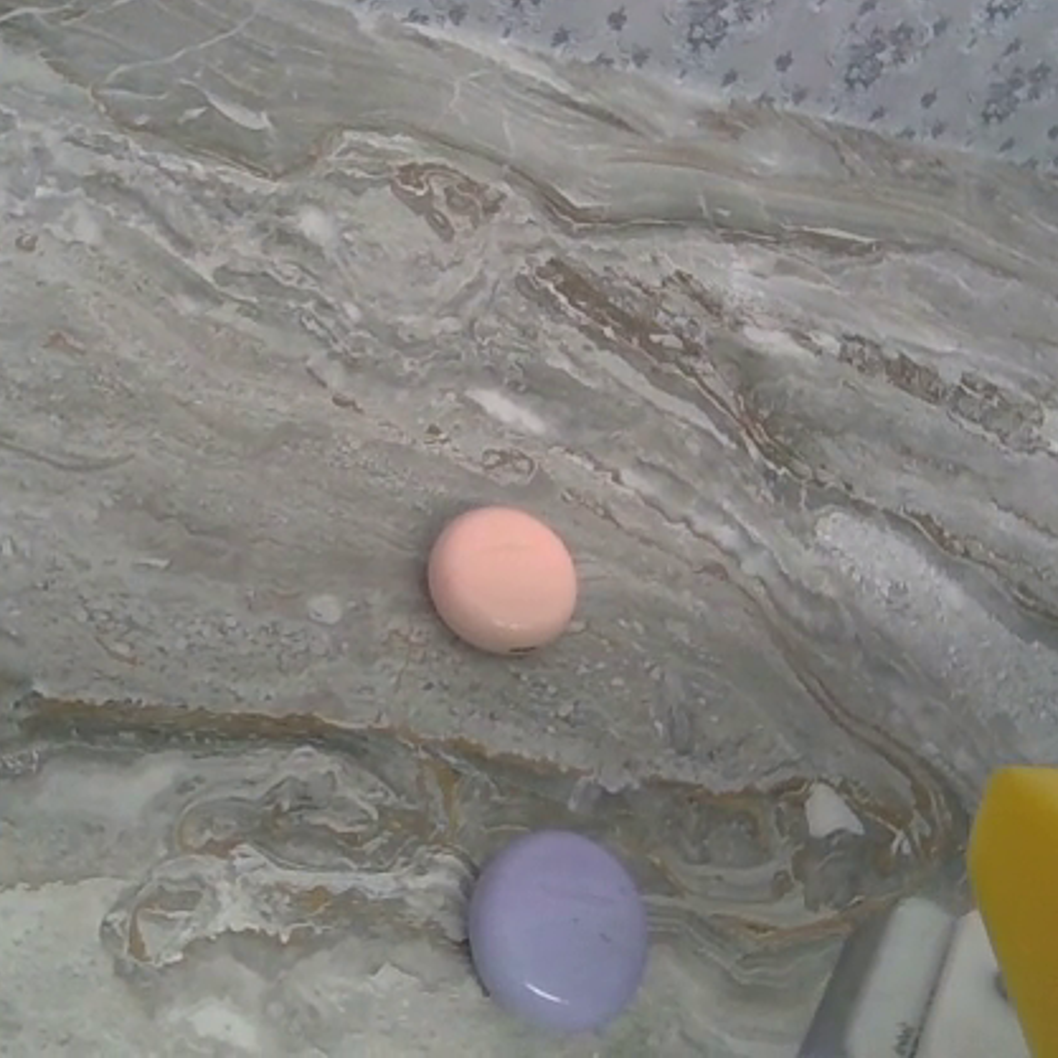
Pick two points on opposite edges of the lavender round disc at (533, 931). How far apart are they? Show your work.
Physical span ≈ 4.7 cm
Endpoints: (470, 931), (645, 931)
Span in pixels = 645 − 470 = 175 px
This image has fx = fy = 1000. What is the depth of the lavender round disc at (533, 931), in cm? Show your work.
Depth = focal length × physical span / span in pixels = 1000 × 4.7 / 175 = 26.9 cm
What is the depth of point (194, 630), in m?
0.29
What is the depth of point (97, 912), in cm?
24.3
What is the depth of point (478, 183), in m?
0.46
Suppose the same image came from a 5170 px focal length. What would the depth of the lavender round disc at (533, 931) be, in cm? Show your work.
Depth = focal length × physical span / span in pixels = 5170 × 4.7 / 175 = 138.9 cm
